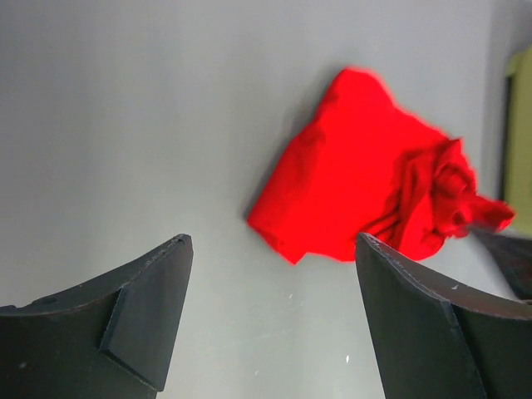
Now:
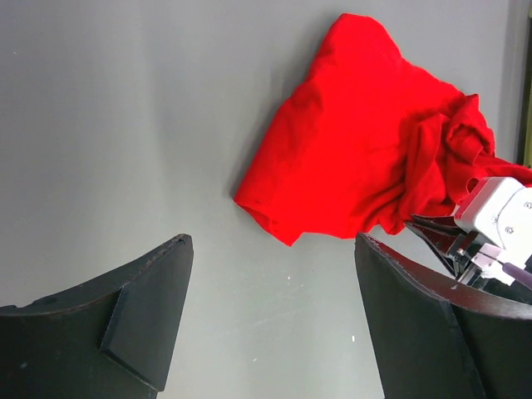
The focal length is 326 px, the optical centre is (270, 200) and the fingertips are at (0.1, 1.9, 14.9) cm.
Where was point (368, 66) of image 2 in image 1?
[366, 113]
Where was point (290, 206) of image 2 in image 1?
[297, 228]
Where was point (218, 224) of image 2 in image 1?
[230, 243]
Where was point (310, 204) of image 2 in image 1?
[314, 227]
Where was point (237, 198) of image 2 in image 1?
[249, 220]
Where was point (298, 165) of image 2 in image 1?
[304, 193]
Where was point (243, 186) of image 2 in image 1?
[255, 210]
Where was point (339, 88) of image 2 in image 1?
[341, 129]
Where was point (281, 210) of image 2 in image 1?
[288, 232]
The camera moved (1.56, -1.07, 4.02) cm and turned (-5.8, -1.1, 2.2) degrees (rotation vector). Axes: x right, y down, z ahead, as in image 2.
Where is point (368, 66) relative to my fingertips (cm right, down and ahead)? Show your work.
Same point in image 1: (366, 113)
Lens distortion: small
Without the rotation = (366, 113) rotated by (5.8, 1.1, -2.2) degrees = (372, 72)
Disparity in y = 72 - 66 = 6 px, too small to triangulate
Estimated depth ≈ 32.1 cm
Right of the camera ≈ 9.8 cm
Down from the camera ≈ -13.2 cm
From the fingertips = (right, down, depth) - fingertips = (9.8, -13.2, 32.1) - (0.1, 1.9, 14.9) = (9.7, -15.1, 17.2) cm
Between the fingers? no
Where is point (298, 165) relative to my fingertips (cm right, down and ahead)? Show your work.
Same point in image 1: (304, 193)
Lens distortion: small
Without the rotation = (304, 193) rotated by (5.8, 1.1, -2.2) degrees = (310, 158)
Disparity in x = 310 - 298 = 12 px
Pixels from centre = 310 - 270 = 40 px
Depth = (focal length × move right - pixels from centre × move ahead) / disparity = (326 × 1.56 - 40 × 4.02) / 12 = (508.56 - 160.8) / 12 = 347.76 / 12 = 29.0 cm
Right of the camera = (x - centre x) × depth / focal length = (298 - 270) × 29.0 / 326 = 2.5 cm
Down from the camera = (y - centre y) × depth / focal length = (165 - 200) × 29.0 / 326 = -3.1 cm
From the fingertips = (right, down, depth) - fingertips = (2.5, -3.1, 29.0) - (0.1, 1.9, 14.9) = (2.4, -5.0, 14.1) cm
Between the fingers? no
